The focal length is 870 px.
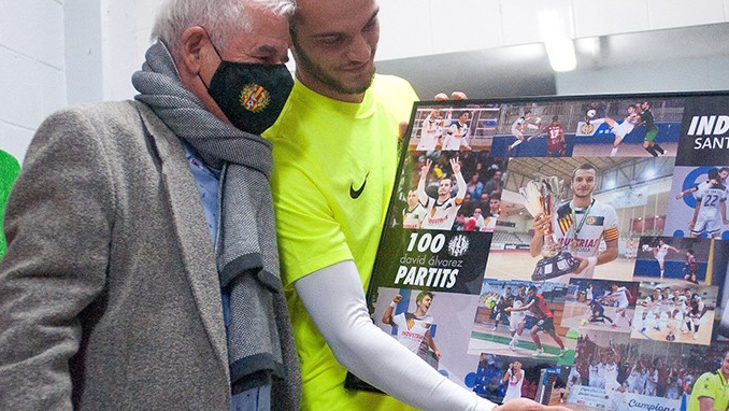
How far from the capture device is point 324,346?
4.99ft

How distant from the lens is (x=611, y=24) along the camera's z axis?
3.20 meters

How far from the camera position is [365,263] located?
5.23 ft

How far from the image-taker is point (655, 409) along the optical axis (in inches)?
52.5

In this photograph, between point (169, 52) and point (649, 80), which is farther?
point (649, 80)

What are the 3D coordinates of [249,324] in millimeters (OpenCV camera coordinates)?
(-171, 178, 1301)

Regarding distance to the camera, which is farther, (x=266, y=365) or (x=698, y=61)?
(x=698, y=61)

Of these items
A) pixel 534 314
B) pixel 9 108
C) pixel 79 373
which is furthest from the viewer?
pixel 9 108

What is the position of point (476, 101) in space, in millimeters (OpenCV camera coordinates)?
(212, -196, 1636)

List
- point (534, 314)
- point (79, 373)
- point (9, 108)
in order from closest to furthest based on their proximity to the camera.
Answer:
point (79, 373) → point (534, 314) → point (9, 108)

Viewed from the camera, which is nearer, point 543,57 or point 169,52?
point 169,52

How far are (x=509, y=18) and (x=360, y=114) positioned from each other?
183 cm

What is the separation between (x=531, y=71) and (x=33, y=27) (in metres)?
1.84

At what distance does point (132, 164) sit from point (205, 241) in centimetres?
15

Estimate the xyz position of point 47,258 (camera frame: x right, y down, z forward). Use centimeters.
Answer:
(-42, 7, 115)

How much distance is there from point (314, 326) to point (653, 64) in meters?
2.13

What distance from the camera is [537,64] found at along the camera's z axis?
10.7 feet

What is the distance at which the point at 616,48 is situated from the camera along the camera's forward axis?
3196 millimetres

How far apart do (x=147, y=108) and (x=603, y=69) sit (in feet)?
7.25

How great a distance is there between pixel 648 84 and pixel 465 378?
2.05 meters

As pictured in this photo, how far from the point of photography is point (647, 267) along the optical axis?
141cm

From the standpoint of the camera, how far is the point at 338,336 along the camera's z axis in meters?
1.44

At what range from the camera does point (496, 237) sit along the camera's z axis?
154cm
